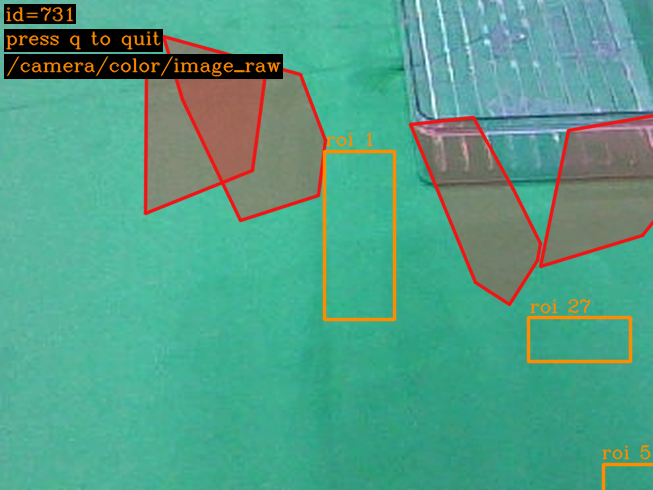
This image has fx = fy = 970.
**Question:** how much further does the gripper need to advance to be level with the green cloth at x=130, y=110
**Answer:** 35.1 centimetres

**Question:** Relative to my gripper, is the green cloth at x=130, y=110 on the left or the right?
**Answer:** left

